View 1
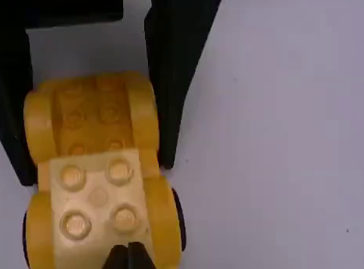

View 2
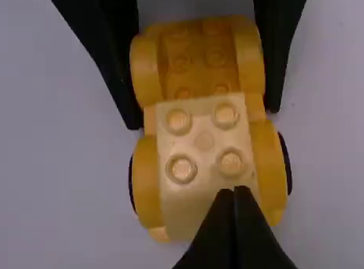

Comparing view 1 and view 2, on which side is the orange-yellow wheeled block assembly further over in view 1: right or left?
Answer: Left
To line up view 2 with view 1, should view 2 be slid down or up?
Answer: Down
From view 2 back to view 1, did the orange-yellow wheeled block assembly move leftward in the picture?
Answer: Yes
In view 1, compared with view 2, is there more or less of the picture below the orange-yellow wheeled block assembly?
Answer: Less
